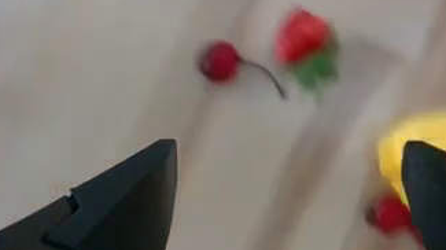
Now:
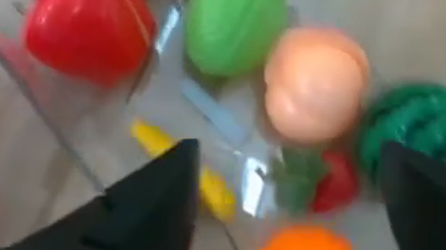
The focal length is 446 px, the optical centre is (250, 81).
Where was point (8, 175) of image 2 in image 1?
out of view
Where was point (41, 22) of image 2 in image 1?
out of view
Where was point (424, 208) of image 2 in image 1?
on the gripper
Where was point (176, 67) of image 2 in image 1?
out of view
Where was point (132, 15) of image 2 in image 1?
out of view
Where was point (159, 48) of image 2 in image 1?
out of view
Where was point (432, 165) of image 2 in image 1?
on the gripper
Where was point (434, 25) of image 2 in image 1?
out of view
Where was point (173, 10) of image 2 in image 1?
out of view
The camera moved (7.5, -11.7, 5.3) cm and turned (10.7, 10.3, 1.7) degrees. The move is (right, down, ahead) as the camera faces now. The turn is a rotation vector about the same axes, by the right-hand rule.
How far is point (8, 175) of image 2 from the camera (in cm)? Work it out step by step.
Same point in image 1: out of view, so can't triangulate
Estimated depth ≈ 22.0 cm
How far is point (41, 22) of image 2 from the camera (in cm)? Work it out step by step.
Same point in image 1: out of view, so can't triangulate
Estimated depth ≈ 19.1 cm
